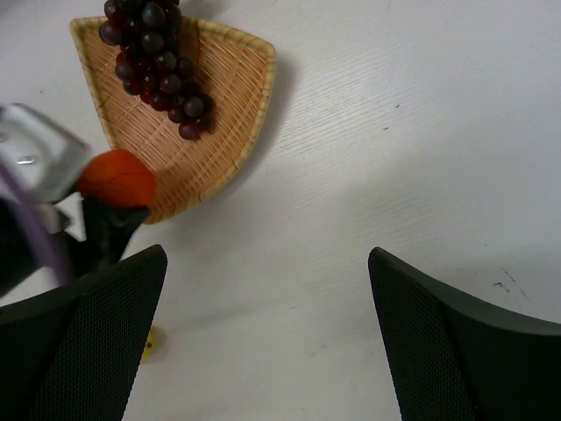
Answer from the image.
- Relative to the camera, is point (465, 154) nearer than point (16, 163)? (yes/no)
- No.
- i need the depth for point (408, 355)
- Approx. 10.5 cm.
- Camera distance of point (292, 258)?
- Approx. 36.9 cm.
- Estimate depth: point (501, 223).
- Approx. 30.0 cm.
